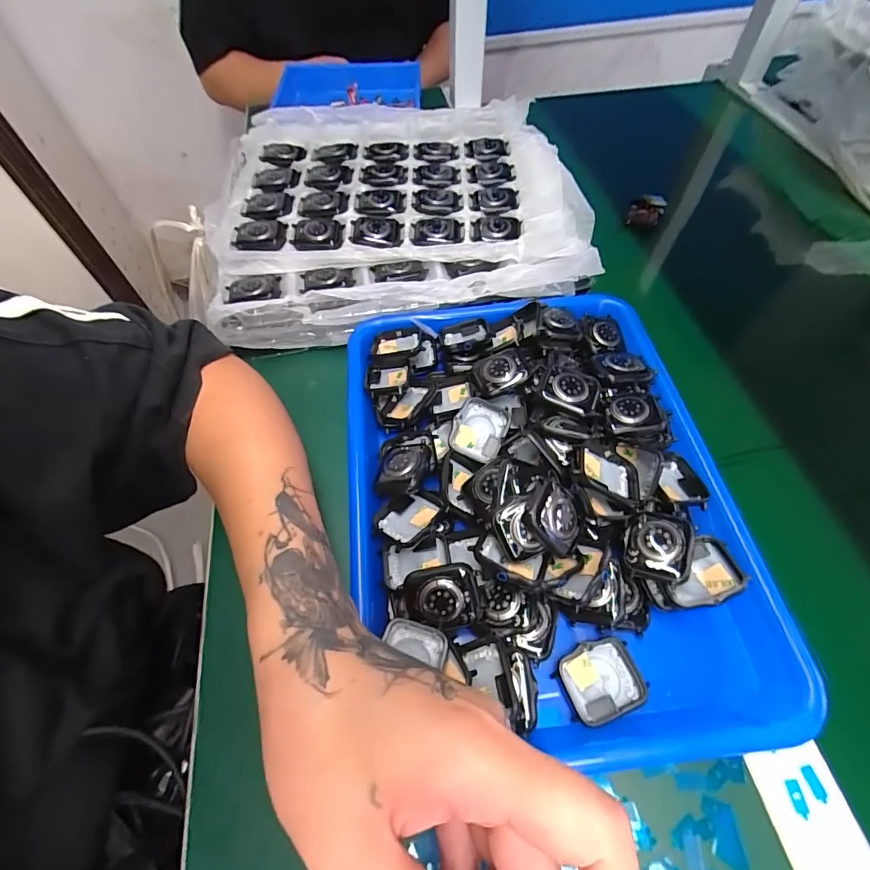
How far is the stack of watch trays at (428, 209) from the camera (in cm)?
45.9
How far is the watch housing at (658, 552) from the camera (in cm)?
26.9
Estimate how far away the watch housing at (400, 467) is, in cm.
31.2
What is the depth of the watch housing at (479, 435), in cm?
32.0
